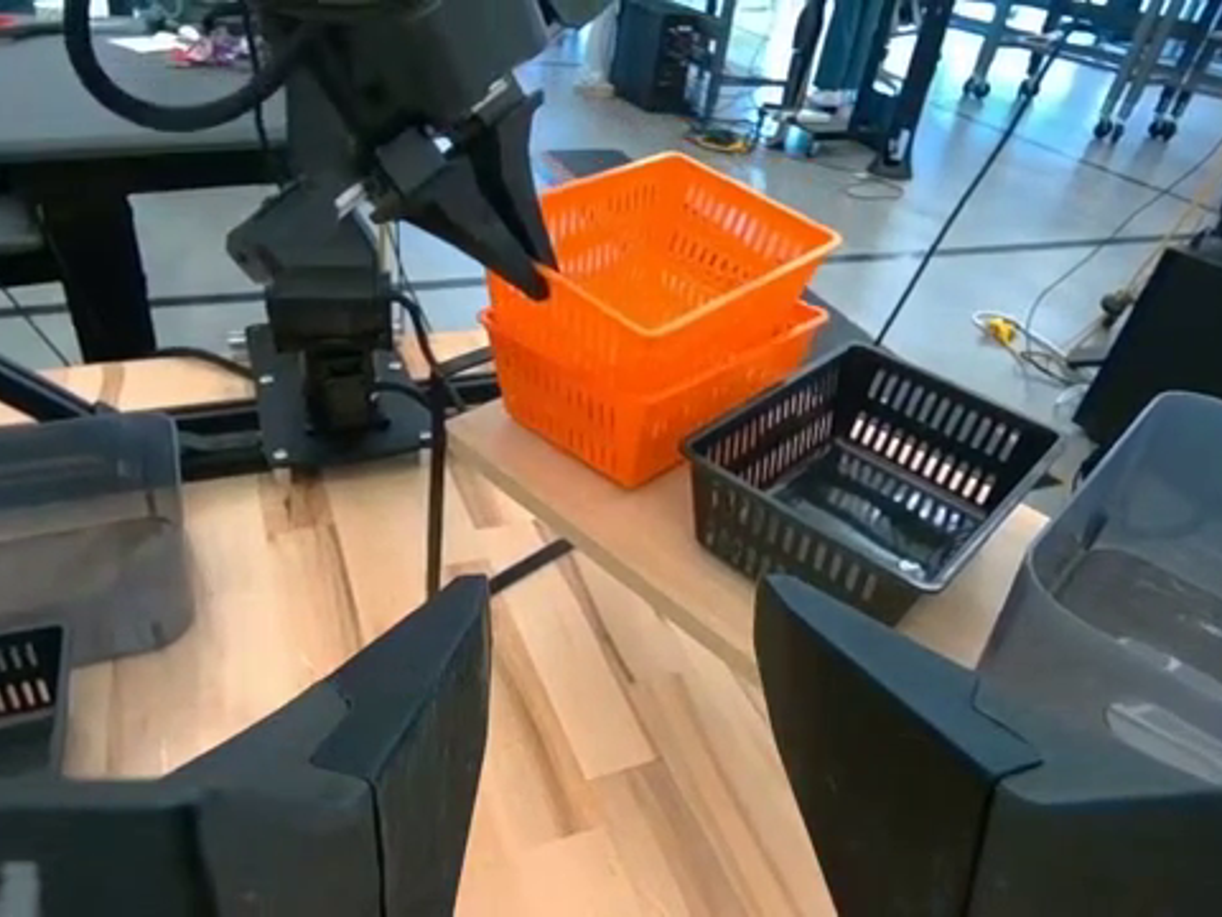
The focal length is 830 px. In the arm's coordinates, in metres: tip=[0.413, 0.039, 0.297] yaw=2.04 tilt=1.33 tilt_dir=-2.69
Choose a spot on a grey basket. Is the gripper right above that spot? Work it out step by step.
Grey basket: pixel (1200, 599)
Spot straight below the gripper: below the image
Offset right in the image ≈ 0.294 m
Offset up in the image ≈ 0.192 m
Image right, in the arm's axes = (cos(yaw), sin(yaw)) = (cos(2.04), sin(2.04)) = (-0.452, 0.892)
Image up, in the arm's axes = (-sin(yaw), cos(yaw)) = (-0.892, -0.452)
Move = offset right * image right + offset up * image up = 0.294 * (-0.452, 0.892) + 0.192 * (-0.892, -0.452) = (-0.304, 0.175) m
Target = tip + move = (0.413, 0.039) + (-0.304, 0.175) = (0.109, 0.214) m
Distance to move = sqrt((-0.304)^2 + 0.175^2) = 0.351 m
Lined up (within 0.02 m)? 0.351 >= 0.02, so no
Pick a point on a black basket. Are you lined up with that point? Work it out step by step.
Black basket: pixel (866, 472)
Spot straight below the gripper: below the image
Offset right in the image ≈ 0.162 m
Offset up in the image ≈ 0.270 m
Image right, in the arm's axes = (cos(yaw), sin(yaw)) = (cos(2.04), sin(2.04)) = (-0.452, 0.892)
Image up, in the arm's axes = (-sin(yaw), cos(yaw)) = (-0.892, -0.452)
Move = offset right * image right + offset up * image up = 0.162 * (-0.452, 0.892) + 0.270 * (-0.892, -0.452) = (-0.314, 0.022) m
Target = tip + move = (0.413, 0.039) + (-0.314, 0.022) = (0.099, 0.061) m
Distance to move = sqrt((-0.314)^2 + 0.022^2) = 0.315 m
Lined up (within 0.02 m)? 0.315 >= 0.02, so no
